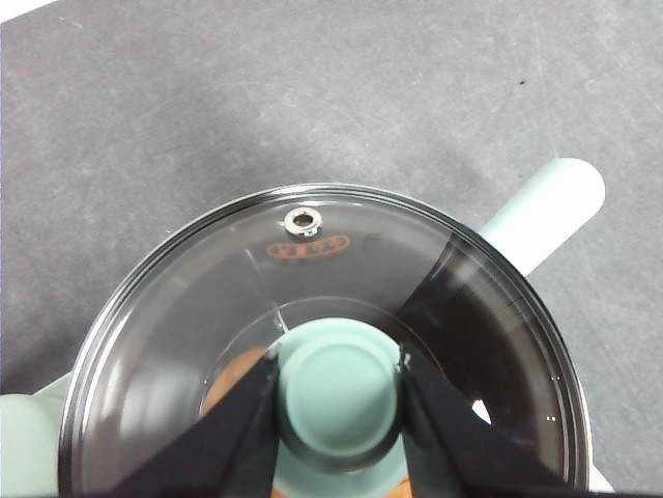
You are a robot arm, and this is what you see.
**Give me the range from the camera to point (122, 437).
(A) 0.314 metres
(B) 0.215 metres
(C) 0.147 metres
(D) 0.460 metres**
(C)

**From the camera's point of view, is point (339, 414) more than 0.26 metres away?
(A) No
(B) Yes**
(A)

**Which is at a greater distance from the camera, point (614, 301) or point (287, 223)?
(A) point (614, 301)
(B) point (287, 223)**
(A)

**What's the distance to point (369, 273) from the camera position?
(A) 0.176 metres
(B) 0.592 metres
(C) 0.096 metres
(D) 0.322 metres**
(A)

